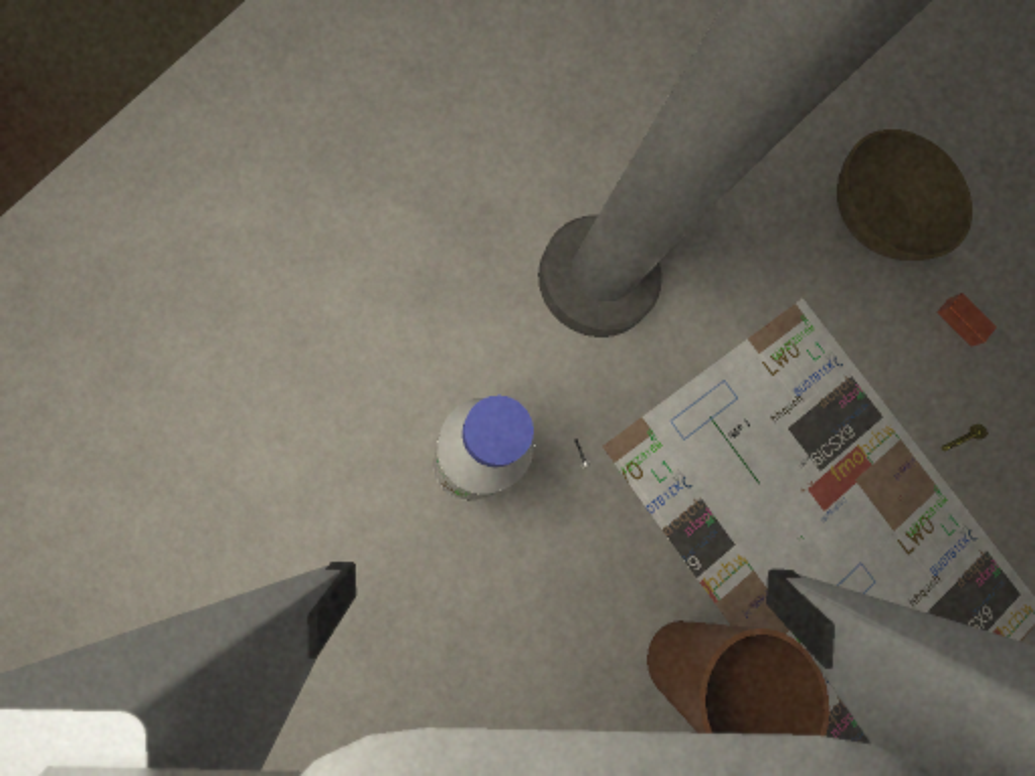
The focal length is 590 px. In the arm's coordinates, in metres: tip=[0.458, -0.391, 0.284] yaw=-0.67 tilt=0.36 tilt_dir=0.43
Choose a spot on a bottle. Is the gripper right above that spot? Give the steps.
Bottle: pixel (488, 443)
Where the gripper would land: (470, 546)
Gap right in the image ≈ -0.008 m, ignoring height (the point only appears right of the landing spot because of the viewpoint)
Gap up in the image ≈ 0.047 m
Image right, in the arm's axes = (cos(yaw), sin(yaw)) = (cos(-0.67), sin(-0.67)) = (0.784, -0.621)
Image up, in the arm's axes = (-sin(yaw), cos(yaw)) = (0.621, 0.784)
Move = gap right × image right + gap up × image up = -0.008 × (0.784, -0.621) + 0.047 × (0.621, 0.784) = (0.023, 0.042) m
Target = tip + move = (0.458, -0.391) + (0.023, 0.042) = (0.481, -0.349) m
Distance to move = √(0.023² + 0.042²) = 0.048 m
Lined up (within 0.02 m)? 0.048 ≥ 0.02, so no
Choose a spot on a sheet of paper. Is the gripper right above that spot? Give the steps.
Sheet of paper: pixel (811, 492)
Where the gripper would land: (470, 546)
Gap right in the image ≈ 0.250 m
Gap up in the image ≈ 0.040 m
Image right, in the arm's axes = (cos(yaw), sin(yaw)) = (cos(-0.67), sin(-0.67)) = (0.784, -0.621)
Image up, in the arm's axes = (-sin(yaw), cos(yaw)) = (0.621, 0.784)
Move = gap right × image right + gap up × image up = 0.250 × (0.784, -0.621) + 0.040 × (0.621, 0.784) = (0.221, -0.124) m
Target = tip + move = (0.458, -0.391) + (0.221, -0.124) = (0.679, -0.515) m
Distance to move = √(0.221² + (-0.124)²) = 0.253 m
Lined up (within 0.02 m)? 0.253 ≥ 0.02, so no
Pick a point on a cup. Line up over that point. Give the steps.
Cup: pixel (740, 680)
Where the gripper would land: (470, 546)
Gap right in the image ≈ 0.168 m
Gap up in the image ≈ -0.078 m
Image right, in the arm's axes = (cos(yaw), sin(yaw)) = (cos(-0.67), sin(-0.67)) = (0.784, -0.621)
Image up, in the arm's axes = (-sin(yaw), cos(yaw)) = (0.621, 0.784)
Move = gap right × image right + gap up × image up = 0.168 × (0.784, -0.621) + (-0.078) × (0.621, 0.784) = (0.083, -0.165) m
Target = tip + move = (0.458, -0.391) + (0.083, -0.165) = (0.541, -0.556) m
Distance to move = √(0.083² + (-0.165)²) = 0.185 m
Lined up before moving (within 0.02 m)? 0.185 ≥ 0.02, so no
